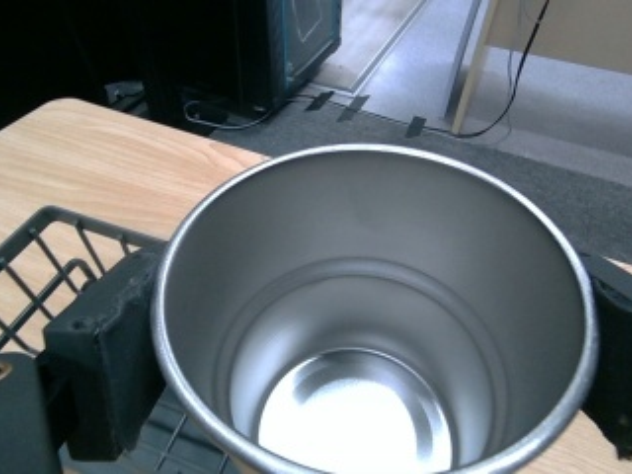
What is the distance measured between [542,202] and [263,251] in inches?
55.94

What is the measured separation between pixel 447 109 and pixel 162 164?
142.8 cm

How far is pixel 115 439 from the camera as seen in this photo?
0.219ft

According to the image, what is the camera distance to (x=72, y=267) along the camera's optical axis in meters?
0.25

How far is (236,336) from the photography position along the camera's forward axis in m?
0.10

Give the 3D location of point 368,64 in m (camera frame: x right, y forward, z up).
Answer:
(0.234, 1.907, 0.771)

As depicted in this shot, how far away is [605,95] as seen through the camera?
5.735 feet

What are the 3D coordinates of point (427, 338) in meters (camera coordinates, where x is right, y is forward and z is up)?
(0.030, 0.115, -0.027)

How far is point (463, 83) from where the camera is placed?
5.196 feet

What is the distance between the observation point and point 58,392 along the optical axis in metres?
0.06

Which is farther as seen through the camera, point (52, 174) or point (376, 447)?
point (52, 174)

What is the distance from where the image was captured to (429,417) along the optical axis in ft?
0.36

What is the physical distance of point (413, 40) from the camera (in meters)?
2.09

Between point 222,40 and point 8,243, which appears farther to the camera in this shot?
point 222,40

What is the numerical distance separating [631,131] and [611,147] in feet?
0.52

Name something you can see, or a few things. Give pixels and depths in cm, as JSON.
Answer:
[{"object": "shiny steel cup", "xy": [374, 316], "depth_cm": 12.1}]

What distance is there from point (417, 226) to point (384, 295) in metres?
0.03

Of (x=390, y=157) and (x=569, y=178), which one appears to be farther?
(x=569, y=178)
